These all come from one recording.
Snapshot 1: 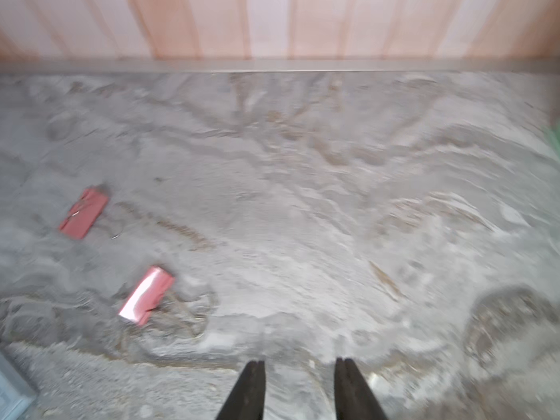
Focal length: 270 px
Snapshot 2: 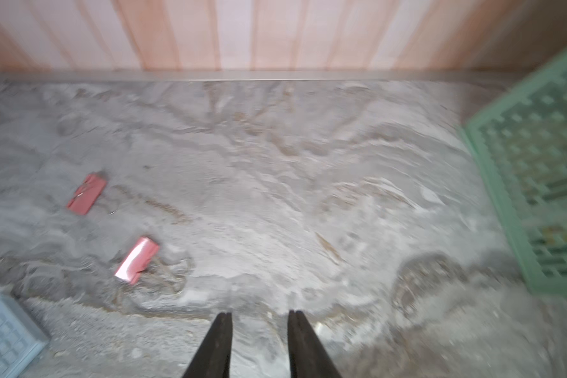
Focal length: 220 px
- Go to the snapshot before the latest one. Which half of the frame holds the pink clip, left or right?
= left
